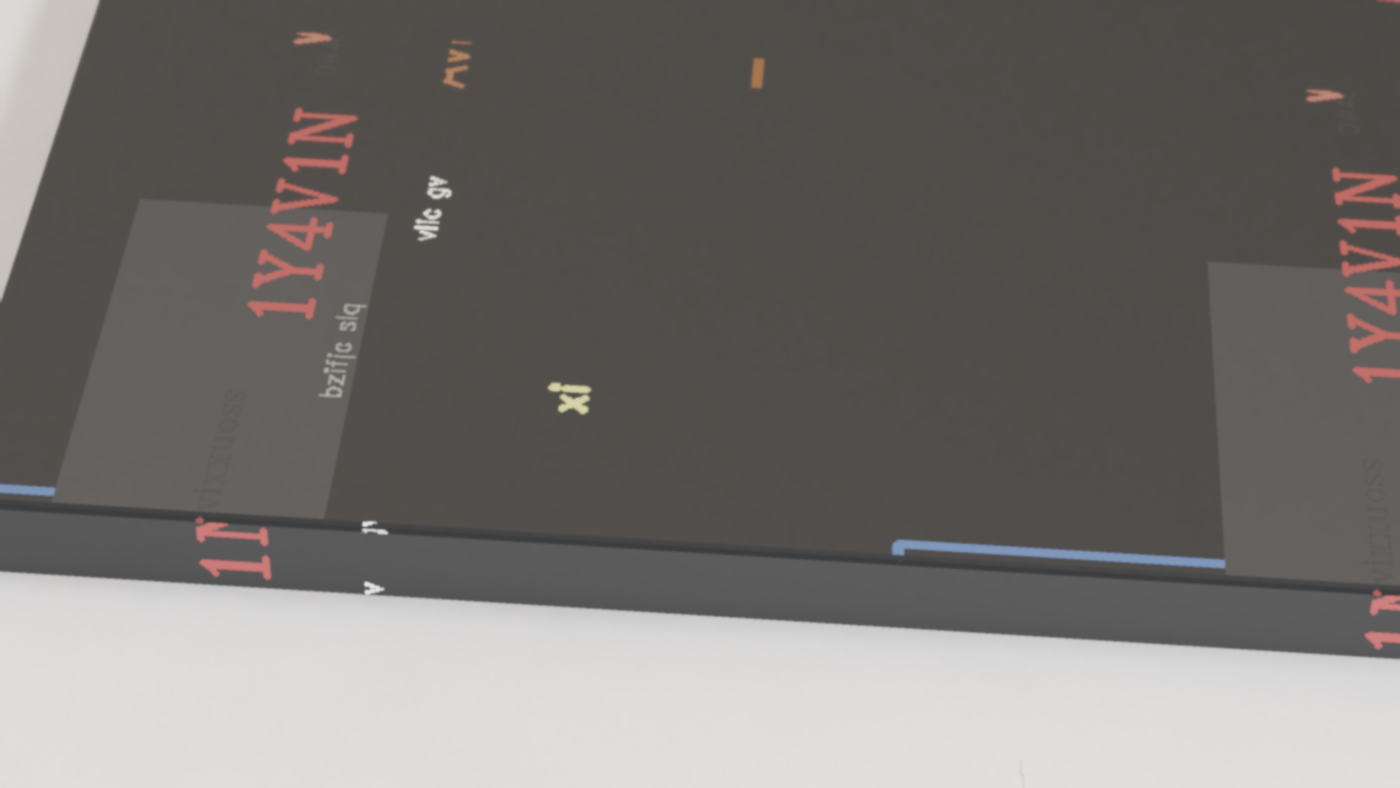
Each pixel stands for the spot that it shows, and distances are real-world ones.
<question>Give an estimate of the distance between the spot at pixel (1176, 167) and the spot at pixel (147, 160).</question>
<answer>Approximately 151 millimetres.</answer>
<question>Please give distance of the spot at pixel (109, 283) from the spot at pixel (1058, 452).</question>
<answer>Approximately 135 millimetres.</answer>
<question>How far off is the spot at pixel (1192, 119) from whoever took this picture?</question>
<answer>Approximately 537 millimetres.</answer>
<question>what is distance of the spot at pixel (1373, 334) to the camera</question>
<answer>Approximately 501 millimetres.</answer>
<question>In this picture, how far from the camera is the spot at pixel (147, 160)?</question>
<answer>Approximately 524 millimetres.</answer>
<question>What depth does the camera see the spot at pixel (1176, 167) at?</question>
<answer>Approximately 528 millimetres.</answer>
<question>quick q: the spot at pixel (109, 283) under 800 millimetres from the cam? Reply YES or NO.</question>
<answer>YES.</answer>
